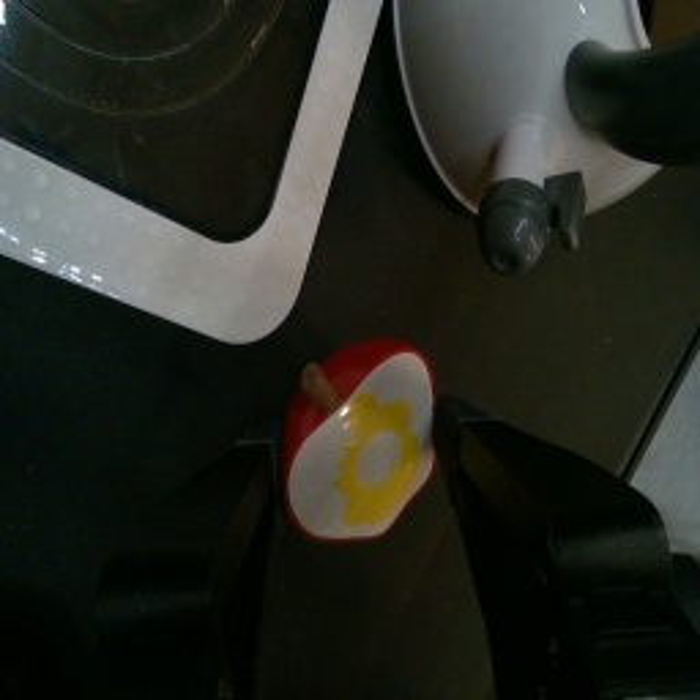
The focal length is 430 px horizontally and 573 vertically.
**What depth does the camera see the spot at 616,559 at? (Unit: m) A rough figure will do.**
The camera is 0.07 m from the spot at 616,559.

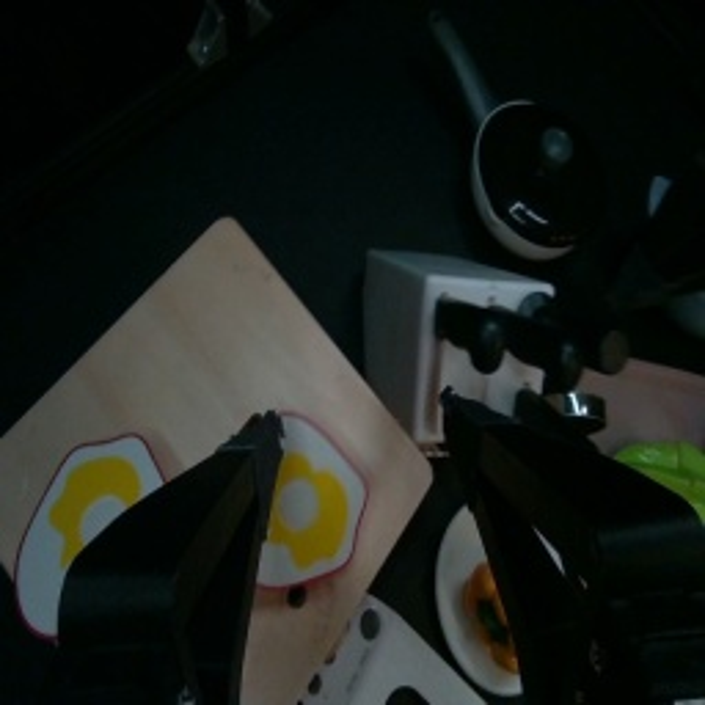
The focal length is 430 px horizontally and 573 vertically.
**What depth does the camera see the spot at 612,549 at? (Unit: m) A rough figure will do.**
The camera is 0.07 m from the spot at 612,549.

